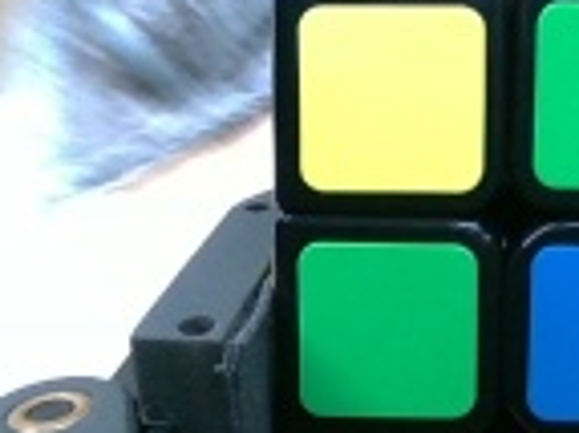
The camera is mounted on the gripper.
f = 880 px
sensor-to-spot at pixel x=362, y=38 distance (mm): 81
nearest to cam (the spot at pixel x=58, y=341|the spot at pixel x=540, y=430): spot at pixel x=540, y=430
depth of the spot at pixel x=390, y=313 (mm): 83
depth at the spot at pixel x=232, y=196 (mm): 432
